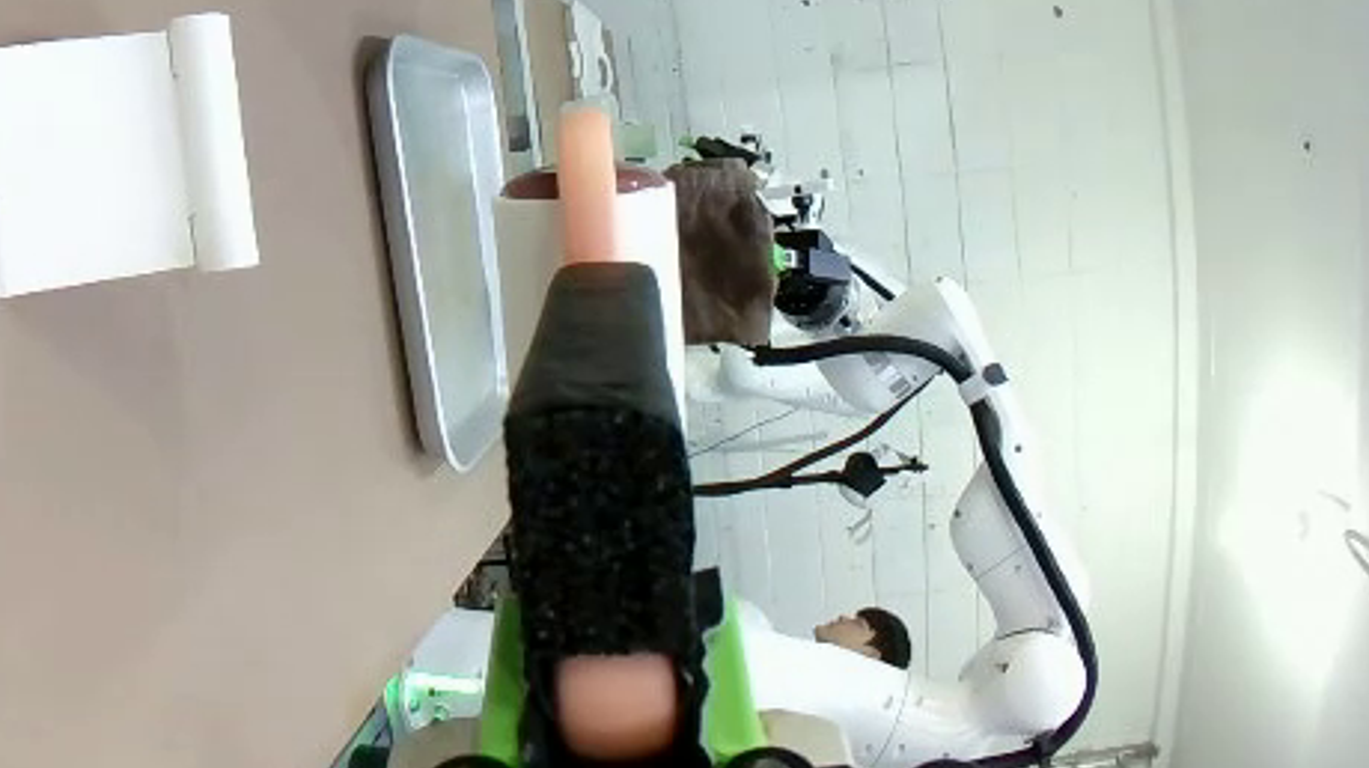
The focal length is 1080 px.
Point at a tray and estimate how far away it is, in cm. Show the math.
Pixel: (433, 96)
Edges: (425, 43), (472, 466)
Apparent span = √((472 - 425)² + (466 - 43)²) = 426 px
Real span ≈ 36.4 cm
Distance from the camera = focal length · real span / apparent span = 1080 · 36.4 / 426 = 92.3 cm
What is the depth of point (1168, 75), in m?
3.12
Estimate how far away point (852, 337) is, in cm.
110.6
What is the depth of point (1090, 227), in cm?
327.6
